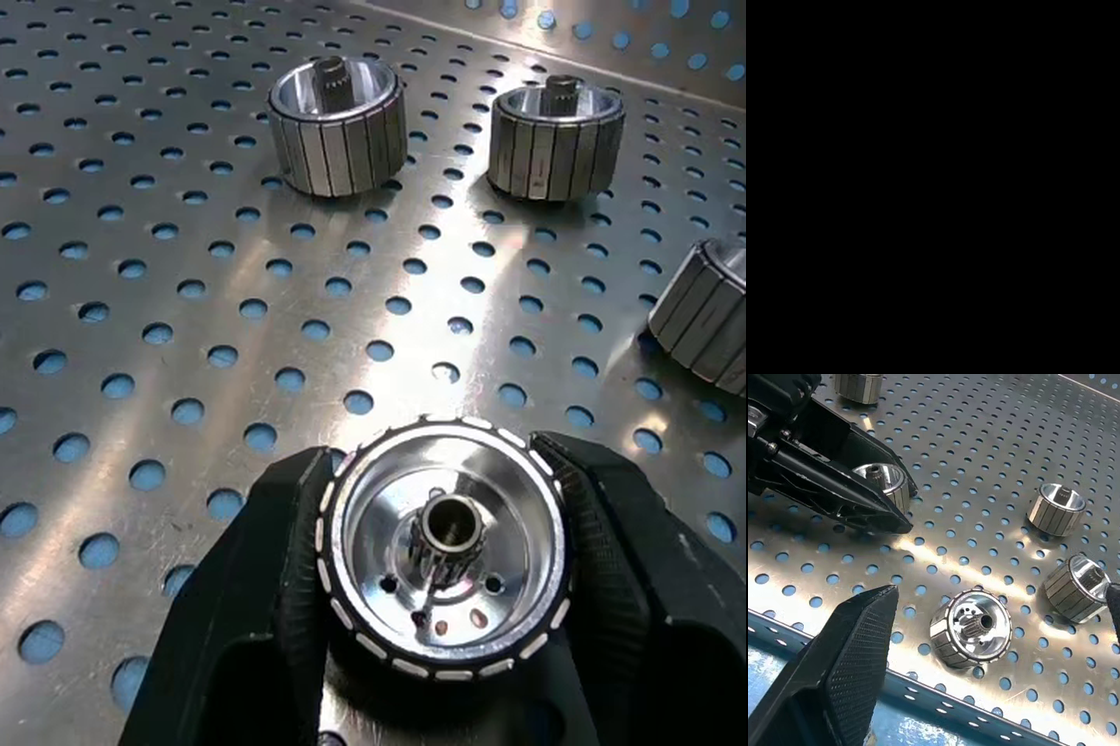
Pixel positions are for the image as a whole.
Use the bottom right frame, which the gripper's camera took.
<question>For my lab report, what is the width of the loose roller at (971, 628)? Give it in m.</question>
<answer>0.039</answer>
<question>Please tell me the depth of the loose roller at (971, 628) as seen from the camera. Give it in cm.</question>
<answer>14.1</answer>
